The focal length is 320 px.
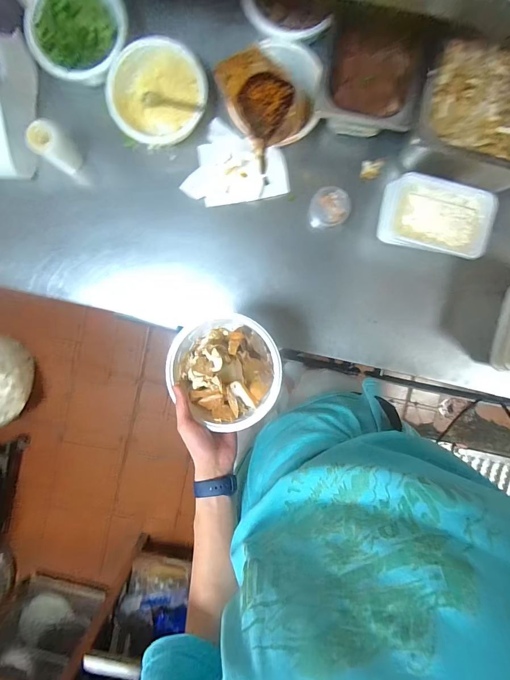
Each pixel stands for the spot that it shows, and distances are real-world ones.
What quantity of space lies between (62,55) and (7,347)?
3.846ft

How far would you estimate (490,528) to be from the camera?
20.4cm

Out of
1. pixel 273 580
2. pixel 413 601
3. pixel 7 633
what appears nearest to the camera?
pixel 413 601

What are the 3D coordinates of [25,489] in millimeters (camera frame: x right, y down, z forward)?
(-1090, 710, 1525)

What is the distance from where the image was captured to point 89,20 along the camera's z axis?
0.571 meters

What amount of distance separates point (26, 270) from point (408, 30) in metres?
0.820

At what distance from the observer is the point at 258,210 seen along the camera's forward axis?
25.08 inches

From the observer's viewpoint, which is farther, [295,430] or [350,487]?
[295,430]

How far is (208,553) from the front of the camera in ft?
1.350

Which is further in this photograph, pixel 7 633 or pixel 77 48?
pixel 7 633

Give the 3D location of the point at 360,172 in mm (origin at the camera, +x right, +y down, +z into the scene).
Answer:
(205, -324, 622)

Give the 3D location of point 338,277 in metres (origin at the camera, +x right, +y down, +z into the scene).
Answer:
(0.171, -0.129, 0.661)

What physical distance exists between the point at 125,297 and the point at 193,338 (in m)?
0.247

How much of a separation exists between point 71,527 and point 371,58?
2.088 metres

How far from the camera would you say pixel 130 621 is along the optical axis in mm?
1176

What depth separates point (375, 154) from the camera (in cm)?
60.9

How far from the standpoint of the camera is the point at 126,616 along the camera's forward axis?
46.49 inches

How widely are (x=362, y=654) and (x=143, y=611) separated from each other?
1.402m

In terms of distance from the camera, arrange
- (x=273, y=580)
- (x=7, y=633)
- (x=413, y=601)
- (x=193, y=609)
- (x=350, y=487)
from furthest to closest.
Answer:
(x=7, y=633)
(x=193, y=609)
(x=350, y=487)
(x=273, y=580)
(x=413, y=601)

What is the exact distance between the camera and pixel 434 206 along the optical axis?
54.5 cm

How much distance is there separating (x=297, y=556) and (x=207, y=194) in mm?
589

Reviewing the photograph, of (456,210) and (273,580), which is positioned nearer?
(273,580)

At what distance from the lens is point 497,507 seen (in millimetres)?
225
